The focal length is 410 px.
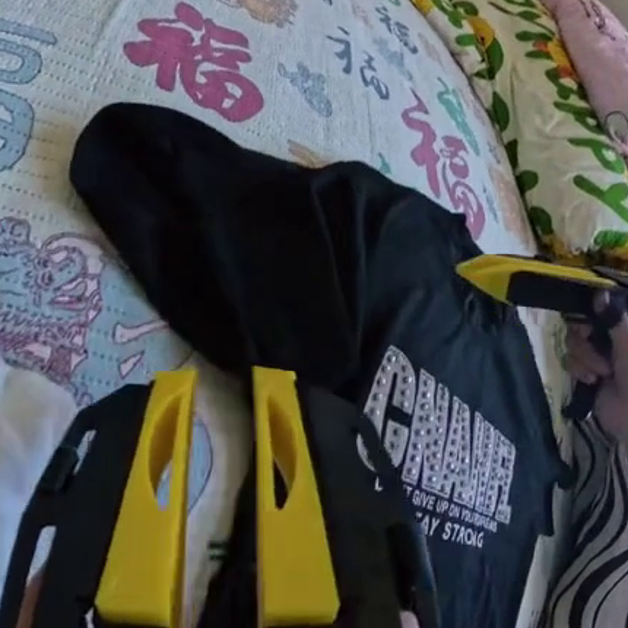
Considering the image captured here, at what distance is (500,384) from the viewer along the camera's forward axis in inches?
26.13

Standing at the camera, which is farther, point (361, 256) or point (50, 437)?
point (361, 256)

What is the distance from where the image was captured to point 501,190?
3.337 ft

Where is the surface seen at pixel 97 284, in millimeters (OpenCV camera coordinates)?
(-154, -25, 266)

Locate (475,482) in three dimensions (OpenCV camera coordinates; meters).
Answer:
(0.245, 0.236, 0.552)

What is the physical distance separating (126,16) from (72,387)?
0.387 m

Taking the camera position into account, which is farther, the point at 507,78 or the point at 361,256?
the point at 507,78

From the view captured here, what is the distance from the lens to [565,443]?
1.064 metres

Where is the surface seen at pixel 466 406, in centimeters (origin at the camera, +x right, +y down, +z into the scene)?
(22.2, 12.6, 56.5)

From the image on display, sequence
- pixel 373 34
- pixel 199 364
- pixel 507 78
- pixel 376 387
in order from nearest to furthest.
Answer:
pixel 199 364 → pixel 376 387 → pixel 373 34 → pixel 507 78

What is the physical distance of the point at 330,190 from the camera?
1.458 feet

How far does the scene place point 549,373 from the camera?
1001 millimetres

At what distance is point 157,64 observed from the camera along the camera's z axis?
1.160ft

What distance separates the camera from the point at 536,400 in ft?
2.560

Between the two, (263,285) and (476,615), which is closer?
(263,285)

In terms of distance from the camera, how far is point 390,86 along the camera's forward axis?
694mm

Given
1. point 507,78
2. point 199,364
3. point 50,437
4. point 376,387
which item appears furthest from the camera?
point 507,78

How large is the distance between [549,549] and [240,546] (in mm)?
957

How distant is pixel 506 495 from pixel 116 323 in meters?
0.672

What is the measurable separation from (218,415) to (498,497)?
0.536 meters

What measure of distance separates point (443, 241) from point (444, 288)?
0.081 meters

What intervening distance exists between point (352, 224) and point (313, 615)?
1.365ft

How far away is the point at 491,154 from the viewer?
1043 mm
